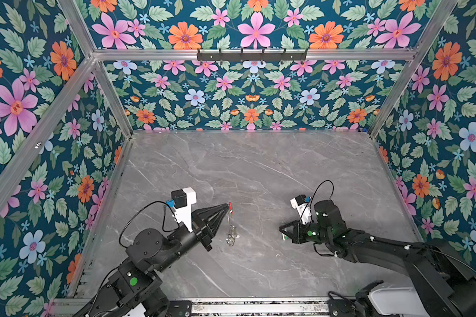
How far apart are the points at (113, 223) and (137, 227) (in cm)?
9.2
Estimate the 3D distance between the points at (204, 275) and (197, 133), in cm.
64.3
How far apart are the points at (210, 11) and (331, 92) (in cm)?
59.3
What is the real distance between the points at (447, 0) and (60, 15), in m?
1.21
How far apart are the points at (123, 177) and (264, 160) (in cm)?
60.5
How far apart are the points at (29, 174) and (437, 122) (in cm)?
128.5
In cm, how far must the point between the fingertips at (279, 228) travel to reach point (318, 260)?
16.3
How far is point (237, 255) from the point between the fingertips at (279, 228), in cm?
17.2
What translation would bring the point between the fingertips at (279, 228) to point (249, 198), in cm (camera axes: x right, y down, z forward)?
-9.8, -8.1, 12.6
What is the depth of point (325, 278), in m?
0.82
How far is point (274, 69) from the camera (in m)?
1.02
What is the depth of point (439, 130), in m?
0.87
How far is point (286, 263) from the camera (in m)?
0.85
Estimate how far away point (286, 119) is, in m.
1.23
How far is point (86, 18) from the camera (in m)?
0.86
